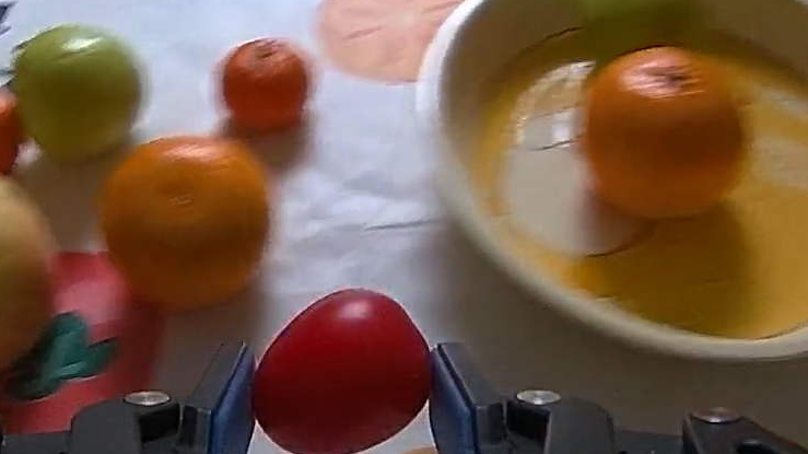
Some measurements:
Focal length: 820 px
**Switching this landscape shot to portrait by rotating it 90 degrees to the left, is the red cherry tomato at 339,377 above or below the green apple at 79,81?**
Above.

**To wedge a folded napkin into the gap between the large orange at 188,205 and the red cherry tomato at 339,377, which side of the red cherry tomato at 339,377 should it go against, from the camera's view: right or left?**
Left.

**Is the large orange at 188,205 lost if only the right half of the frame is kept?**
Yes.

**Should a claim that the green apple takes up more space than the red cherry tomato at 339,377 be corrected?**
No.

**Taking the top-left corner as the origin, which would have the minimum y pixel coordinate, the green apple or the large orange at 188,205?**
The green apple.

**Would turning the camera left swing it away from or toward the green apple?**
Toward.

